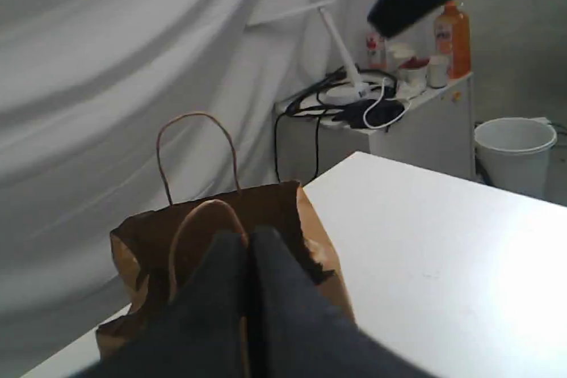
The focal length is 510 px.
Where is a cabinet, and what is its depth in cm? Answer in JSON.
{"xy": [423, 128], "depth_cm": 174.7}
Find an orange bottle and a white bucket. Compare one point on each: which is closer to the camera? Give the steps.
Orange bottle: at (452, 40), depth ≈ 170.7 cm
White bucket: at (515, 151), depth ≈ 193.0 cm
Depths: 170.7 < 193.0
Closer to the camera: orange bottle
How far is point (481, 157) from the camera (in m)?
2.030
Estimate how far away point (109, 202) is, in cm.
135.3
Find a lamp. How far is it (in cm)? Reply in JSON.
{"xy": [341, 54], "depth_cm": 167.4}
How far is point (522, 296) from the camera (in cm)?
66.9
